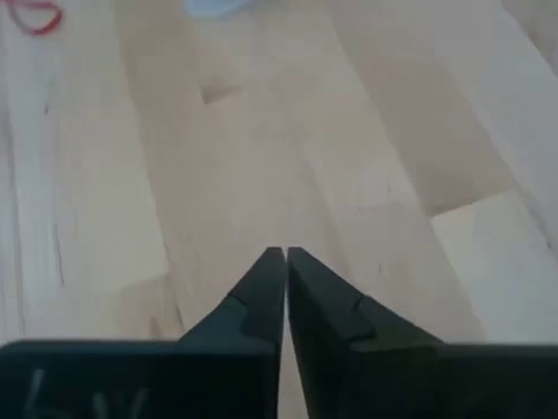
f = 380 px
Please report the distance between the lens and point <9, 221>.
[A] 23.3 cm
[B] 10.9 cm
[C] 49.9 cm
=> [A]
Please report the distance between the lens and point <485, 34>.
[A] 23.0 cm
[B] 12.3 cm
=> [A]
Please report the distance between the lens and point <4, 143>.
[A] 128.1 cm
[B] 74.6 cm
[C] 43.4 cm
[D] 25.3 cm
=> [D]
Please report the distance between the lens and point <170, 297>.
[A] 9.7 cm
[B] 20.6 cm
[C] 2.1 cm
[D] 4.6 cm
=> [B]
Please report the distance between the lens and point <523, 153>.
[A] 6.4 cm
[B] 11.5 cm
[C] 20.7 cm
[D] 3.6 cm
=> [C]
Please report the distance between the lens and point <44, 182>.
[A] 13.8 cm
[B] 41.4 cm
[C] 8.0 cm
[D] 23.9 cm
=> [D]
